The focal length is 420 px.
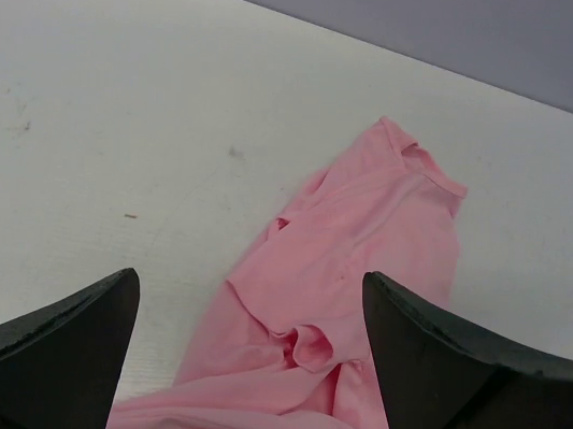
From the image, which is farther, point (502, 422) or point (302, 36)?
point (302, 36)

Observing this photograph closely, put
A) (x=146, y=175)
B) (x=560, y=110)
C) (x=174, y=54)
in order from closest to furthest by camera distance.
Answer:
(x=146, y=175) → (x=174, y=54) → (x=560, y=110)

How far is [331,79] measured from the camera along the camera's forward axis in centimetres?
55.4

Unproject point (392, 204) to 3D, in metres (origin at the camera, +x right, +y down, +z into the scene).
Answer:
(0.108, -0.010, 0.439)

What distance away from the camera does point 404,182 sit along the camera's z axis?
18.22 inches

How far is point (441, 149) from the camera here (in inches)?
22.36

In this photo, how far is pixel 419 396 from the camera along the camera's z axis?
0.10 meters

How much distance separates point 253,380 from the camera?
0.30 m

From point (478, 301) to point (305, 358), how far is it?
24.7cm

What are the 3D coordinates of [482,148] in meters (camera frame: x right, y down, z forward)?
(0.272, -0.091, 0.604)

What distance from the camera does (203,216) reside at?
1.274 ft

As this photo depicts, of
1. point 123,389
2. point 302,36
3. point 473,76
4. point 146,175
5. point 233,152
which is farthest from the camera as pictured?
point 473,76

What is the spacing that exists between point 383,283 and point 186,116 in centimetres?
35.7

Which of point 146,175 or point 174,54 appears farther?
point 174,54

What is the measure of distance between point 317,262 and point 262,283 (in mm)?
52

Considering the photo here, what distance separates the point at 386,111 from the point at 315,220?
0.24 m

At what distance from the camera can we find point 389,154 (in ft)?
1.64

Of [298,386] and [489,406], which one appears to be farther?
[298,386]

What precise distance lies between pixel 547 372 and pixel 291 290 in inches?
11.96

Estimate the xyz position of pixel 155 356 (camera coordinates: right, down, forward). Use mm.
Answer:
(-100, 108, 314)

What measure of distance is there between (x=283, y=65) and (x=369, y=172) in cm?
17.9

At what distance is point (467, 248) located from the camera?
497 mm

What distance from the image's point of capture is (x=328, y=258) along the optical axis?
1.235 ft
